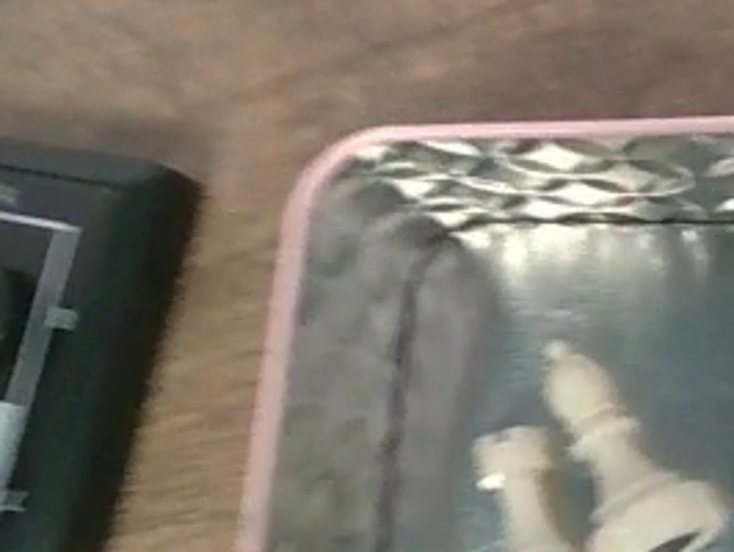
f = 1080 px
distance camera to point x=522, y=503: 16 centimetres
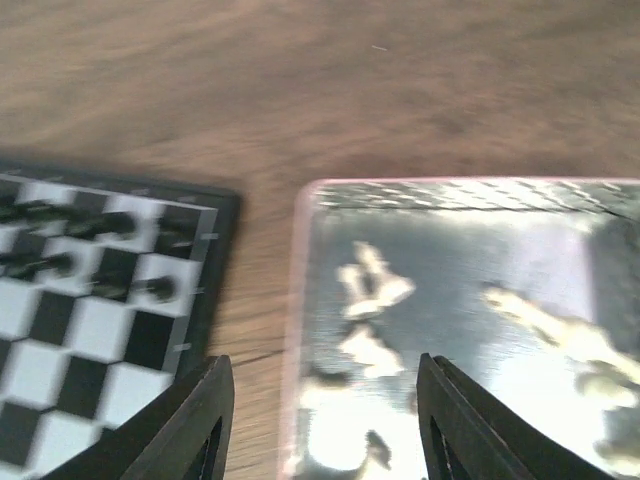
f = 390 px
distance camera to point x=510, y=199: 20 centimetres
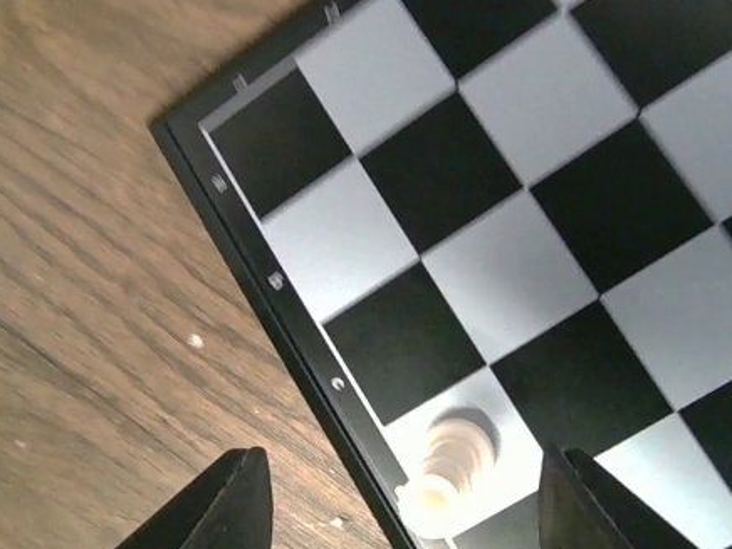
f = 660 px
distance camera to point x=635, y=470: 15 centimetres
